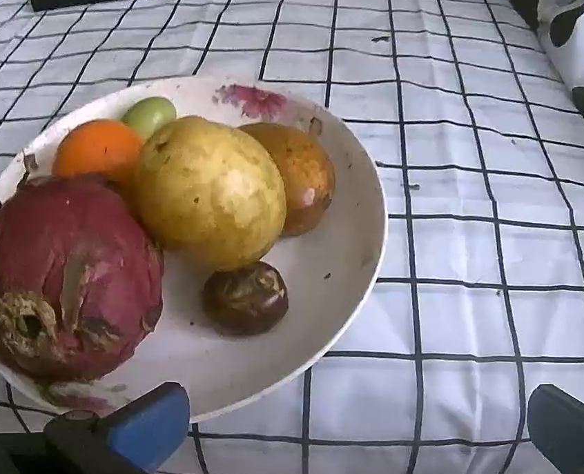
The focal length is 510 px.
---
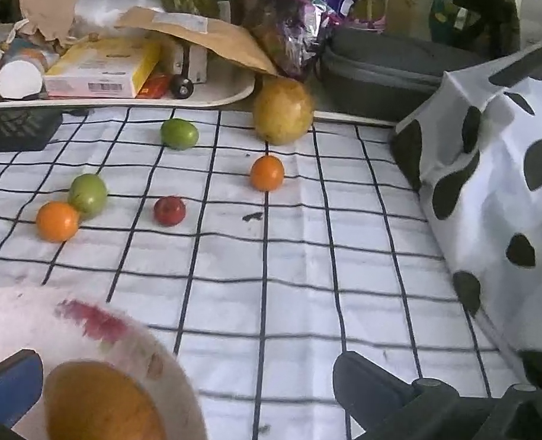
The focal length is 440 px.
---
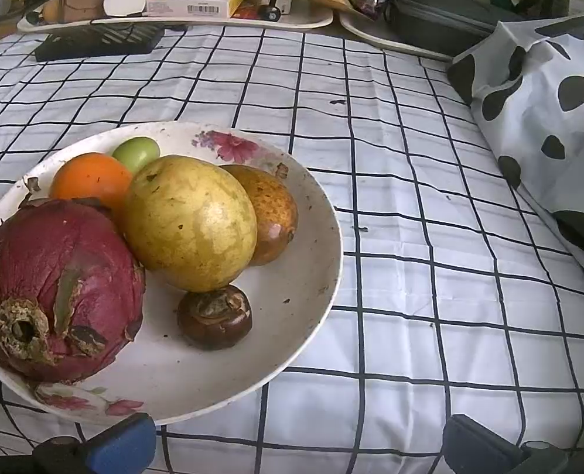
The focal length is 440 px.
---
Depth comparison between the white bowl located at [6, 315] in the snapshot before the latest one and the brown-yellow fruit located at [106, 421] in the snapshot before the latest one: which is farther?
Farther: the white bowl
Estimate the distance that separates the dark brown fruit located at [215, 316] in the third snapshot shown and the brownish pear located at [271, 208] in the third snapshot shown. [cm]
That's roughly 6.2 cm.
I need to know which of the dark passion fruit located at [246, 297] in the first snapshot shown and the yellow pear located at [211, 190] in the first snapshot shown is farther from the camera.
The dark passion fruit is deeper.
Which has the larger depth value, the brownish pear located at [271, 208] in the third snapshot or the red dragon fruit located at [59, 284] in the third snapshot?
The brownish pear, I'd say.
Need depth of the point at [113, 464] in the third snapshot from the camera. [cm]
Estimated at 8.8 cm.
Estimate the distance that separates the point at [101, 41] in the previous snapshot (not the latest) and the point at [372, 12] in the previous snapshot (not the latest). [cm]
Just about 34.9 cm.
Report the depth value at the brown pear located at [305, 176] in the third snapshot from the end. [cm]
It's about 22.6 cm away.
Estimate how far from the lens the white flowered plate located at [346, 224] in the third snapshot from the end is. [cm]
That's 23.7 cm.
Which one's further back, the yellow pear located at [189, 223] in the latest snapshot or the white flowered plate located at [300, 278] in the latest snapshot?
The white flowered plate is the farther one.
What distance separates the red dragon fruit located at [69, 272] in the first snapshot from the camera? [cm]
The camera is 15.7 cm from the red dragon fruit located at [69, 272] in the first snapshot.
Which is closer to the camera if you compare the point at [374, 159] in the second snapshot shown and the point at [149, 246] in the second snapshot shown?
Closer: the point at [149, 246] in the second snapshot shown
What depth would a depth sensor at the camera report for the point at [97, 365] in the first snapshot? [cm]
Around 17.0 cm.
